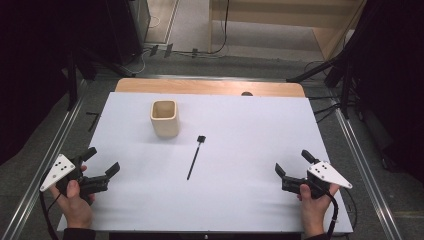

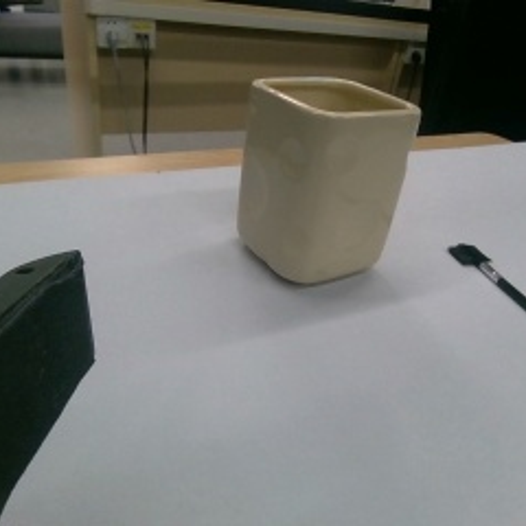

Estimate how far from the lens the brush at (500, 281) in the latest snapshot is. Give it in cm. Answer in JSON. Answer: {"result_cm": 33.2}
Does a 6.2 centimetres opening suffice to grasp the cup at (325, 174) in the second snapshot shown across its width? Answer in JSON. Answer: {"result": false}
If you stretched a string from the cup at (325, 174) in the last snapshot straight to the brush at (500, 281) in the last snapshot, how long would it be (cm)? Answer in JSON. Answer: {"result_cm": 16.6}
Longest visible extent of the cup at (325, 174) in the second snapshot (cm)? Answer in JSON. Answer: {"result_cm": 13.6}
